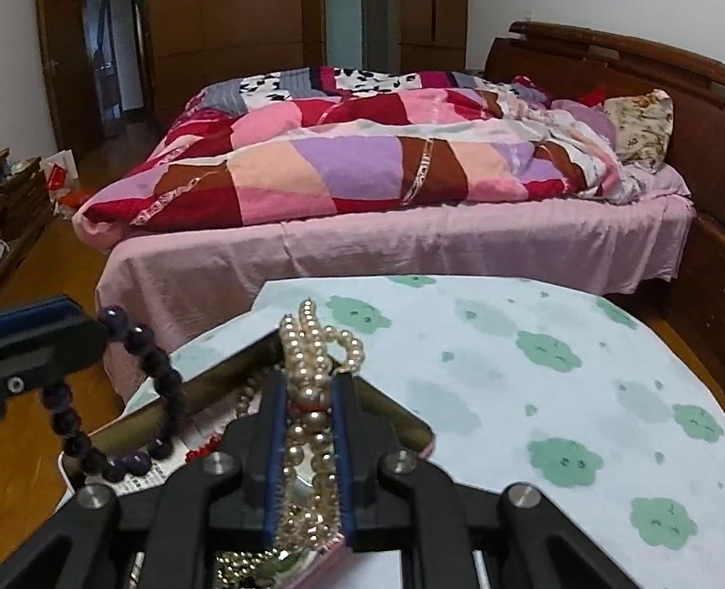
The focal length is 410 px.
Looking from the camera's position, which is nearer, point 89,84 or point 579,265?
point 579,265

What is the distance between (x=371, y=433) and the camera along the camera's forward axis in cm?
9.4

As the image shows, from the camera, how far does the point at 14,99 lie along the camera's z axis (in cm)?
172.8

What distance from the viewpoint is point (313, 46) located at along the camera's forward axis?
2.712m

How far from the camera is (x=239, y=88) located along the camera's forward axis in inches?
65.89

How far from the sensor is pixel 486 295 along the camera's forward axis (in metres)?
0.430

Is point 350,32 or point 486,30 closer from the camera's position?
point 486,30

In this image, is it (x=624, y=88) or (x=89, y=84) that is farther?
(x=89, y=84)

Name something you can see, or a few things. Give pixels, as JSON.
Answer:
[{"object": "cream pearl strand", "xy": [314, 430]}]

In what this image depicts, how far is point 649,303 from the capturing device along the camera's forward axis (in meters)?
1.391

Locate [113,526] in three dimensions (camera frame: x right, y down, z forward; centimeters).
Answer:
(-4.4, 4.4, 5.6)

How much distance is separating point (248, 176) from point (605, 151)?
1167mm

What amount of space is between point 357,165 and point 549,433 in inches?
29.73

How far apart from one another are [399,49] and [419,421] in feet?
11.027

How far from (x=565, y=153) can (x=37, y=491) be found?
185.8 centimetres

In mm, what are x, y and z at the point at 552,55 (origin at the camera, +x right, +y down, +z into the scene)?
(1192, -1383, 1931)

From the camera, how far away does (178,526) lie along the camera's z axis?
0.189ft

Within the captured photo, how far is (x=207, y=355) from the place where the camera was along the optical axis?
1.104 feet
